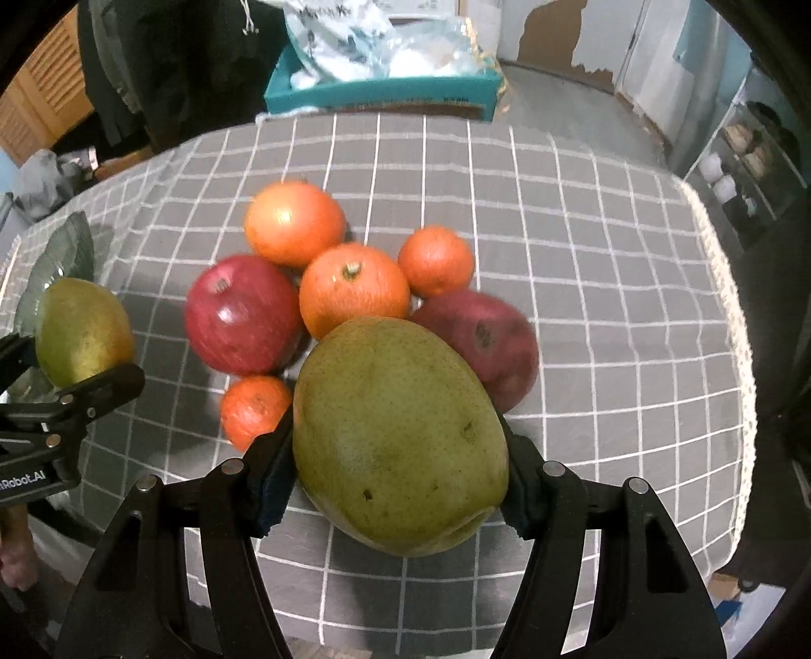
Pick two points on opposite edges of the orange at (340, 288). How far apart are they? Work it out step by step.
Actual size ~ 5.6 cm
Opposite edges: (299, 299), (403, 273)
Size in the image = sqrt((403 - 299)**2 + (299 - 273)**2) = 107 px
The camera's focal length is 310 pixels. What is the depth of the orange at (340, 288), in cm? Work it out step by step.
Depth = focal length * actual size / size in the image = 310 * 5.6 / 107 = 16.2 cm
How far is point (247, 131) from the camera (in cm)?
24.8
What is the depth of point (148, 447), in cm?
15.8
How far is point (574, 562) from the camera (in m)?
0.041
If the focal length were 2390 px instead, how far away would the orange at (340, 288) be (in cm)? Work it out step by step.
Depth = focal length * actual size / size in the image = 2390 * 5.6 / 107 = 125.1 cm
